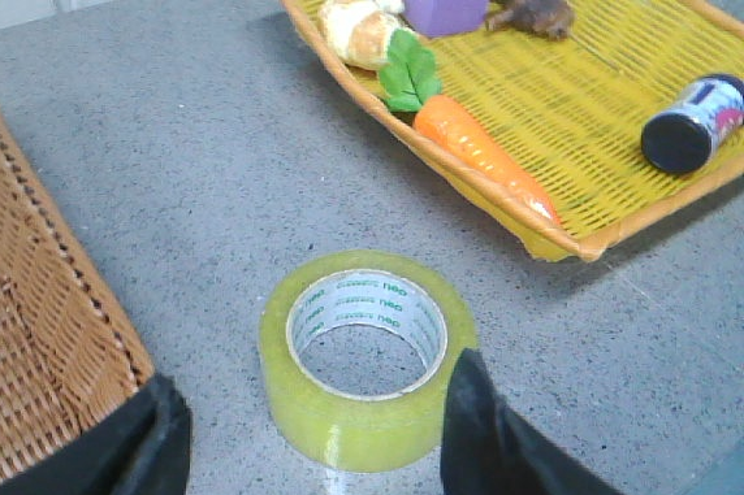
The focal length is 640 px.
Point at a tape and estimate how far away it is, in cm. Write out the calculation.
Pixel: (375, 289)
Endpoints: (318, 460), (399, 256)
Size in the image = √((399 − 318)² + (460 − 256)²) = 219 px
Actual size ≈ 11.8 cm
Distance = focal length × actual size ÷ size in the image = 640 × 11.8 ÷ 219 = 34.5 cm
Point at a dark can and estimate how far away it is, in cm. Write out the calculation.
Pixel: (682, 137)
Endpoints: (676, 100), (719, 143)
Size in the image = √((719 − 676)² + (143 − 100)²) = 61 px
Actual size ≈ 4.1 cm
Distance = focal length × actual size ÷ size in the image = 640 × 4.1 ÷ 61 = 43.0 cm
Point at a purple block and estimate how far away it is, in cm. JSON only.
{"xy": [448, 22], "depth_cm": 55.9}
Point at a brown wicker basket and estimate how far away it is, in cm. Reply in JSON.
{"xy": [29, 351], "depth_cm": 34.9}
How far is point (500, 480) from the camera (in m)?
0.091
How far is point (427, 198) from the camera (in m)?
0.453
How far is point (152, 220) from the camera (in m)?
0.438
